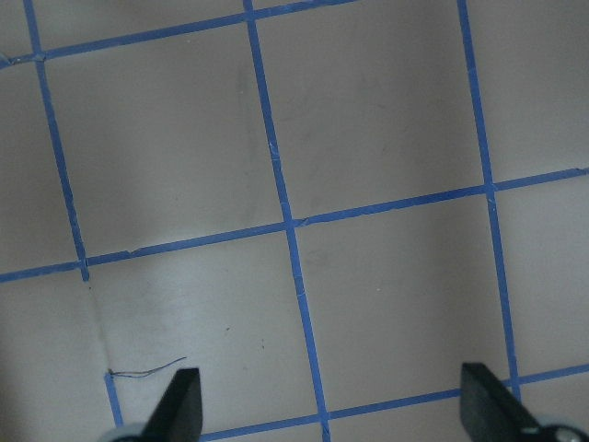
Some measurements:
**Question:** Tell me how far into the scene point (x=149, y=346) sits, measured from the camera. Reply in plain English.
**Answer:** Looks like 51.5 cm.

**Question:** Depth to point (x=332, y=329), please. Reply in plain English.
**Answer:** Its depth is about 51.5 cm.

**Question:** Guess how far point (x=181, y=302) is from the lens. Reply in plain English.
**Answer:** Point (x=181, y=302) sits about 51.0 cm away.

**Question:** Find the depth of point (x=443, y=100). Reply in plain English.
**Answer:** It's roughly 49.2 cm from the lens.

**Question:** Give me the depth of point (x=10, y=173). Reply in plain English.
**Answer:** Close to 49.4 cm.

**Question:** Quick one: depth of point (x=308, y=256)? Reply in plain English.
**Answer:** 50.7 cm.

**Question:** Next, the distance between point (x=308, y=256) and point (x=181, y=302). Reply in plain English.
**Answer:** I'd say 16.1 cm.

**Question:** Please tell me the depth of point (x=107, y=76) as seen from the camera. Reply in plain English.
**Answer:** Around 48.5 cm.

